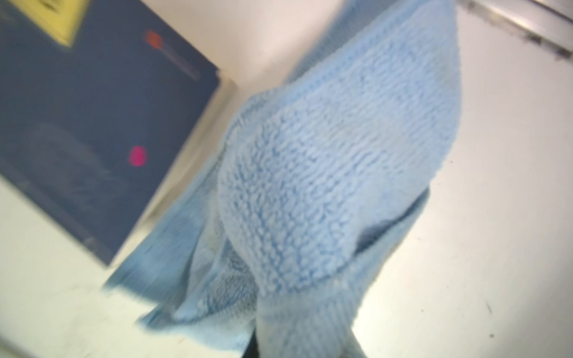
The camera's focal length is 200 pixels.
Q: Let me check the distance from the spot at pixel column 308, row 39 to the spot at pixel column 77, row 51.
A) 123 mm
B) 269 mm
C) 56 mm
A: A
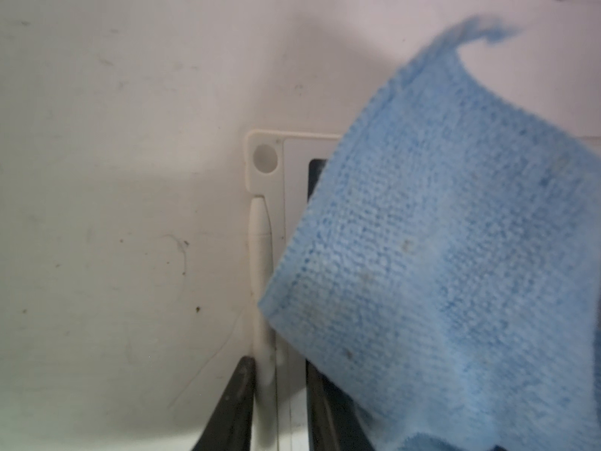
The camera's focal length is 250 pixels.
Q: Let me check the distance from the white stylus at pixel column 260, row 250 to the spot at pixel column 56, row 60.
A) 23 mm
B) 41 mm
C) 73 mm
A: C
